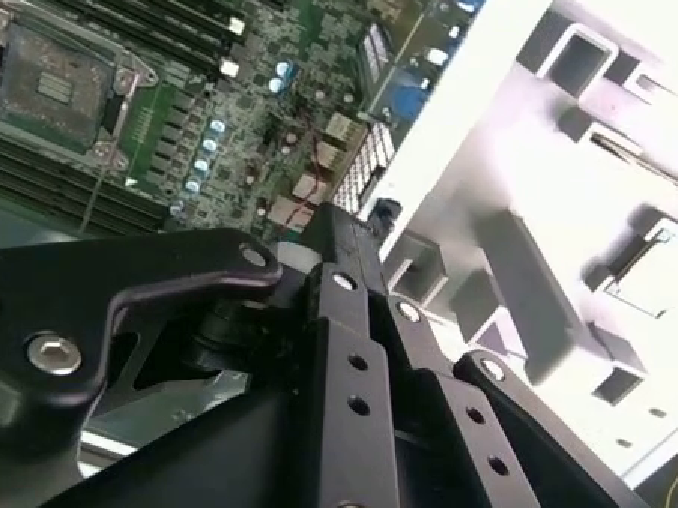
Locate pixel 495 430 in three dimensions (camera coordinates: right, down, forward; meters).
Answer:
(0.025, 0.028, 0.096)

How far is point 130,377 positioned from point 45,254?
26mm

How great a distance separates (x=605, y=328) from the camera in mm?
437

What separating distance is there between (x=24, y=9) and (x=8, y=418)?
0.309 meters

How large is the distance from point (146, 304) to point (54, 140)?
0.294m

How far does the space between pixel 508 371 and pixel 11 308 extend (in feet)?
0.310

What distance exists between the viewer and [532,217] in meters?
0.390

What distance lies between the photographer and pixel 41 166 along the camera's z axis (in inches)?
13.69

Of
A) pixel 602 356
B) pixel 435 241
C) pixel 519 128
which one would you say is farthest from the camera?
pixel 435 241

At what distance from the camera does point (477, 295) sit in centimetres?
40.3

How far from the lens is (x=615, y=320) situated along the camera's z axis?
1.421ft

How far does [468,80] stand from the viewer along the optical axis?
0.182m

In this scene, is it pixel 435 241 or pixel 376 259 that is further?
pixel 435 241

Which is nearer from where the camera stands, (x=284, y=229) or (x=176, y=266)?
(x=176, y=266)

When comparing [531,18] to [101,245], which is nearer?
[101,245]

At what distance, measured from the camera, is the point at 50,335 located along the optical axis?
0.072 m

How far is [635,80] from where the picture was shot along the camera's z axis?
0.323 m

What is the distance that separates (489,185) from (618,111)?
82mm

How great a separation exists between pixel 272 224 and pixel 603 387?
0.863 feet

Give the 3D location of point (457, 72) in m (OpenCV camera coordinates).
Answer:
(0.035, -0.054, 0.180)

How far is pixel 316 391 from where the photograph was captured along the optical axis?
83mm

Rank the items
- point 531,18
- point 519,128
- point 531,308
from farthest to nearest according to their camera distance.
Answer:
point 519,128 > point 531,308 > point 531,18

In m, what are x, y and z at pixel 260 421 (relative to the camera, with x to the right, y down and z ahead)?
(-0.011, 0.024, 0.084)
